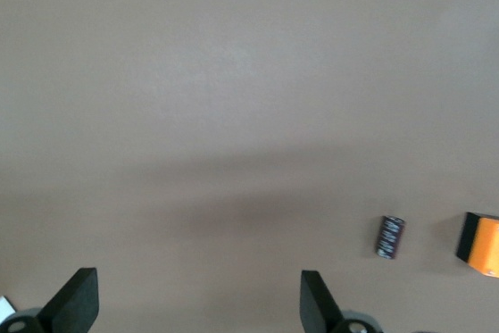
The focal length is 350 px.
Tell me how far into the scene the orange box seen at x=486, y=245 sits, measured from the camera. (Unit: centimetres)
That's 49.7 centimetres.
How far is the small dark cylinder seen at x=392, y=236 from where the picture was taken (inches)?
Maybe 20.8 inches.
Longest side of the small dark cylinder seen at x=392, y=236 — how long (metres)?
Roughly 0.064 metres at its longest.
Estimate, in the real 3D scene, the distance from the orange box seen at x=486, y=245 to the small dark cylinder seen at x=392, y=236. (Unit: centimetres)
Around 12.7 centimetres.
